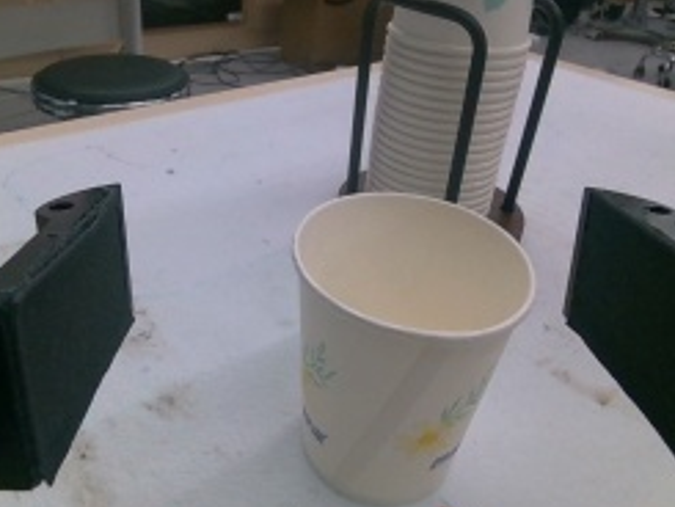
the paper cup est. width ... 2.2 in.
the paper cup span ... 3.8 in.
